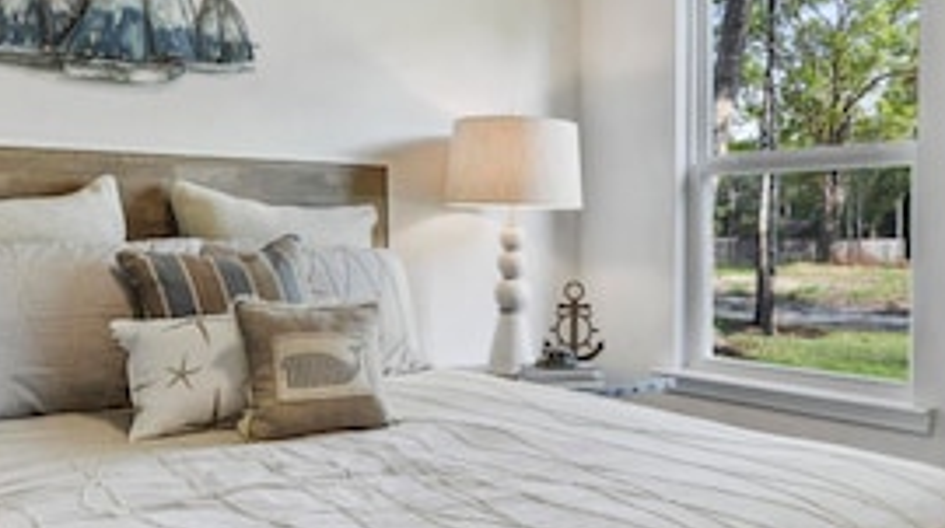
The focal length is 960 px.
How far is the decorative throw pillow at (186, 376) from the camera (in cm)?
177.1
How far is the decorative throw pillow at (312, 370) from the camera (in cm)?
175.3
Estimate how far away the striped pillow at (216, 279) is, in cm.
197.9
